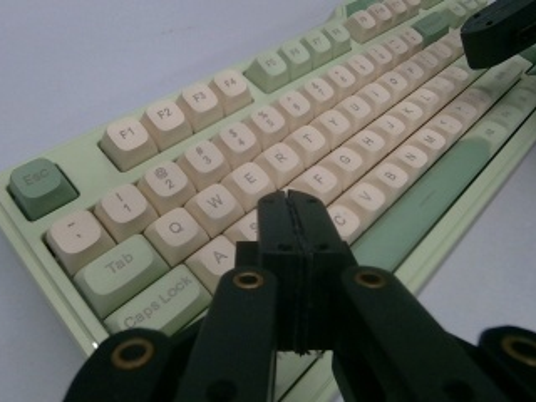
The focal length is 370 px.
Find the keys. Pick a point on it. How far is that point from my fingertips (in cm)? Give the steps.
Where the fingertips would meet: pixel (279, 225), depth ~ 11.4 cm
Keys: pixel (245, 158), depth ~ 16.0 cm
Ahead = object depth - fingertip depth = 16.0 - 11.4 = 4.6 cm
Right of the fingertips ~ -1.1 cm
Down from the fingertips ~ -2.6 cm
Total distance = sqrt(ahead**2 + right**2 + down**2) = sqrt(4.6**2 + (-1.1)**2 + (-2.6)**2) = 5.4 cm
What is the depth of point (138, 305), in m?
0.118
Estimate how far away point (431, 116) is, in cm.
20.2
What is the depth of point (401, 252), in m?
0.146
